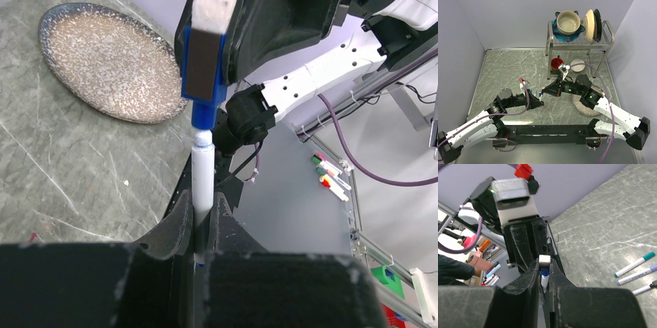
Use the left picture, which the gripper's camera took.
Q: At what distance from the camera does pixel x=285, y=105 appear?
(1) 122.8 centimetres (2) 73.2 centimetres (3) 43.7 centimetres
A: 3
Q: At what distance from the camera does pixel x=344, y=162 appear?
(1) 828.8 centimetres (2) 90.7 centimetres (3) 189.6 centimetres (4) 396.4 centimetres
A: 2
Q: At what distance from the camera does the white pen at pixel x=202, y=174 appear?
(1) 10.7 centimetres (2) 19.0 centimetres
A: 1
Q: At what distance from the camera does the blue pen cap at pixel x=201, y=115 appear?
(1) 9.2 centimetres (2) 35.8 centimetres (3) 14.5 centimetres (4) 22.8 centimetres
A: 1
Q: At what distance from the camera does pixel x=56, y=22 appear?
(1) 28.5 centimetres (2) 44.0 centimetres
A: 2
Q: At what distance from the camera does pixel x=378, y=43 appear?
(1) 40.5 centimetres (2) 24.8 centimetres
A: 1
